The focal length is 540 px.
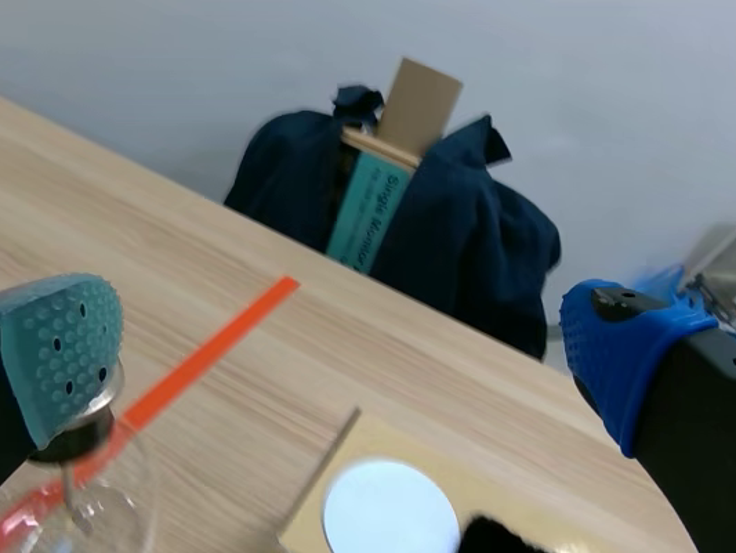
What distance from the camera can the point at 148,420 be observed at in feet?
1.30

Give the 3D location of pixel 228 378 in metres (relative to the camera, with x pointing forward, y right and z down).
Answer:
(0.445, -0.114, 0.083)

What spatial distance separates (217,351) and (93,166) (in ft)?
1.04

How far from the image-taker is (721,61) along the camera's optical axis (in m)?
0.95

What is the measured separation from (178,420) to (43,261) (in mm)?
214

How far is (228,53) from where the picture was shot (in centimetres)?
96.9

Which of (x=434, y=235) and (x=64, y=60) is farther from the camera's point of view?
(x=64, y=60)

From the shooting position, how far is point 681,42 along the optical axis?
94.3cm

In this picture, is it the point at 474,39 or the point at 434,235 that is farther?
the point at 474,39

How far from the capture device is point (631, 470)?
1.556 ft

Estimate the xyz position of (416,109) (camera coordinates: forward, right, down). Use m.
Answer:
(0.623, 0.056, -0.192)

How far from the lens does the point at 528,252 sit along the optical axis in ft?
2.25

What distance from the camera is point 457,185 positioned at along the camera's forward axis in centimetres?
61.1

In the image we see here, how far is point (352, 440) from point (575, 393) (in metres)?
0.32

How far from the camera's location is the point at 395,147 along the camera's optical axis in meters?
0.64

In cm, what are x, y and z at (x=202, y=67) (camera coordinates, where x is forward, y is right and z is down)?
(97.6, -29.5, -37.3)

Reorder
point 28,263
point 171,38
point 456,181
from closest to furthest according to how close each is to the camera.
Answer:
1. point 28,263
2. point 456,181
3. point 171,38

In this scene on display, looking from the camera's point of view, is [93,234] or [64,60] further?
[64,60]

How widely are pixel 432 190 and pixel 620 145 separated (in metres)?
0.65

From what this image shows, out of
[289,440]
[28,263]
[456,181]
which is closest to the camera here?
[289,440]

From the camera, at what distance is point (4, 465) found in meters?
0.09

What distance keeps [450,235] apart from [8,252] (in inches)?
17.24

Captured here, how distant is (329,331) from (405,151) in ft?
0.80
